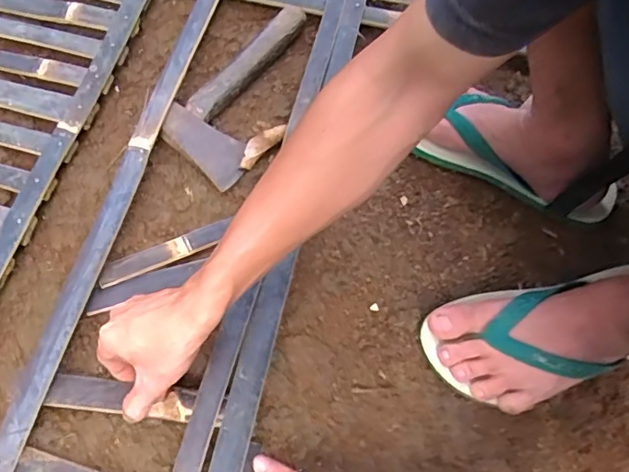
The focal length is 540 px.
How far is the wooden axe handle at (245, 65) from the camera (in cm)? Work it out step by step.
Edges: (195, 115), (302, 11)
True span ≈ 19.0 cm
Apparent span = √((302 - 195)² + (115 - 11)²) = 149 px
Depth = focal length · true span / apparent span = 540 · 19.0 / 149 = 68.9 cm
